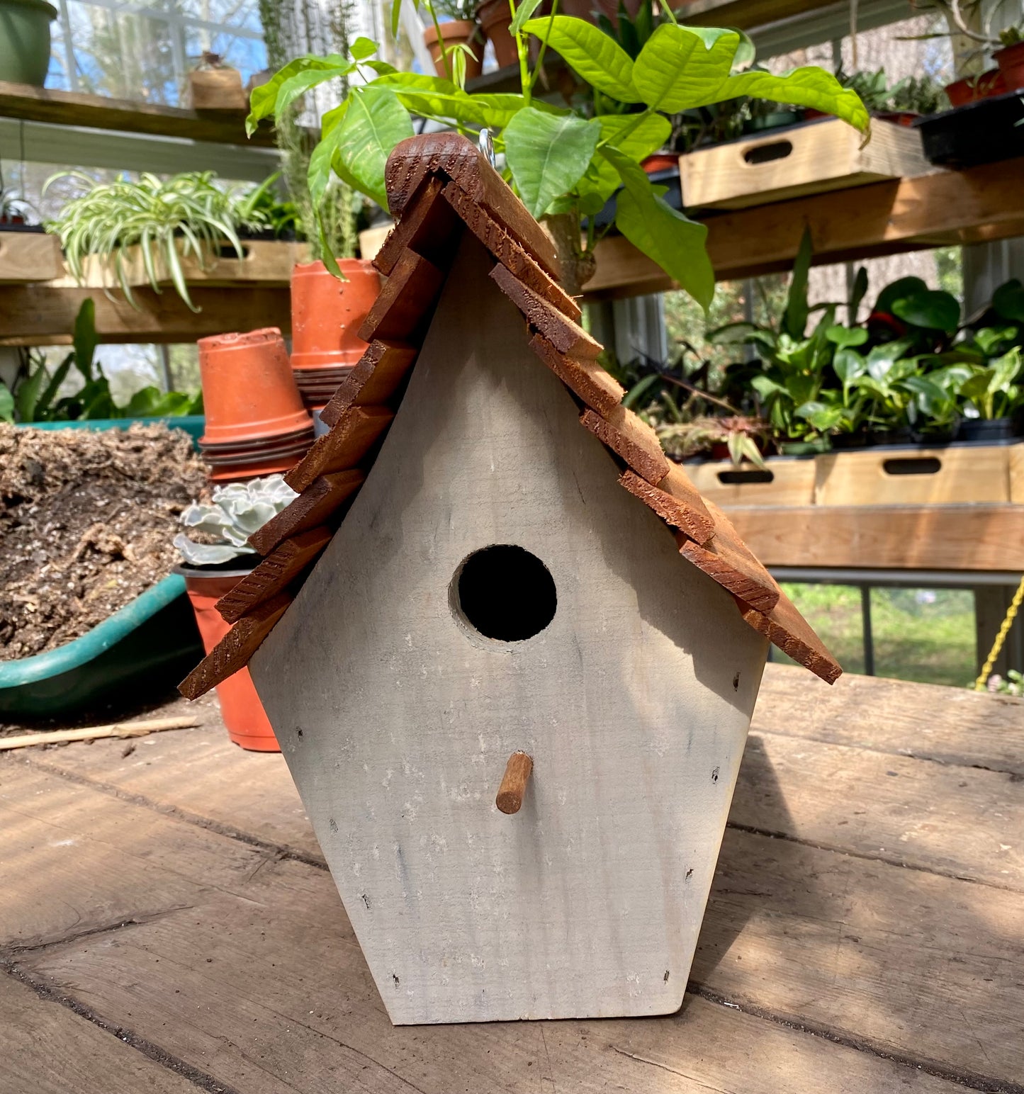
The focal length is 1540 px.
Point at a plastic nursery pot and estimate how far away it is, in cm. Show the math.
Location: (239, 684)
Edge pixels: (198, 568), (257, 749)
Apparent span = sqrt((257 - 198)**2 + (749 - 568)**2) = 190 px
True span ~ 9.2 cm
Depth = focal length * true span / apparent span = 1540 * 9.2 / 190 = 74.6 cm
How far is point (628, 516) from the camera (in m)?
0.510
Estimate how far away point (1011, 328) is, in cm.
93.1
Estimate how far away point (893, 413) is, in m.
0.934
